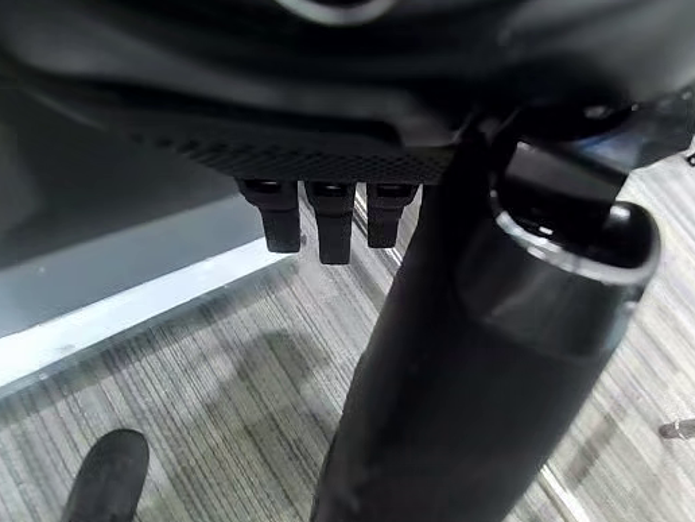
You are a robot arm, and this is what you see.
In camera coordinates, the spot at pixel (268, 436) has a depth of 59.5 centimeters.
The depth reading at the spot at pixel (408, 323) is 7.2 centimeters.
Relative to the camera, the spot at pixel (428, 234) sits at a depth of 7.0 centimeters.
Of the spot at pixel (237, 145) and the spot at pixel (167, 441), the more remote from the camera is the spot at pixel (167, 441).
